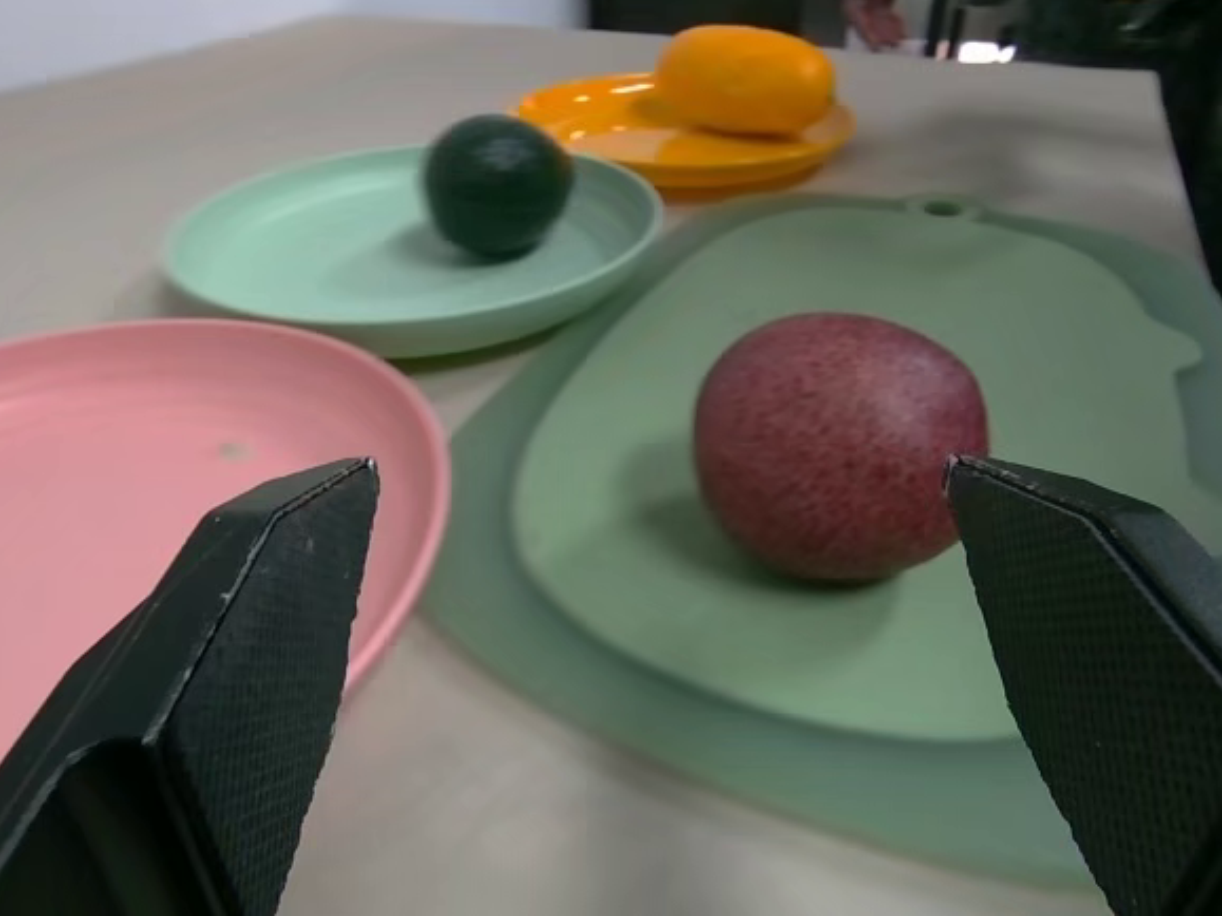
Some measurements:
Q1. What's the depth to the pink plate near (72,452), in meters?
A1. 0.230 m

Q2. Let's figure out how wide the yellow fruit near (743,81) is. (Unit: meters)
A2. 0.058 m

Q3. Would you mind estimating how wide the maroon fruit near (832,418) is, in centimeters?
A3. 6.0 cm

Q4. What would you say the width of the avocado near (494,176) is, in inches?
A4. 2.2 in

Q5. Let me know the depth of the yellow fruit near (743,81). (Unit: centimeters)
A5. 45.8 cm

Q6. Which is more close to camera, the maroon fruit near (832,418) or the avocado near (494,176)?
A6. the maroon fruit

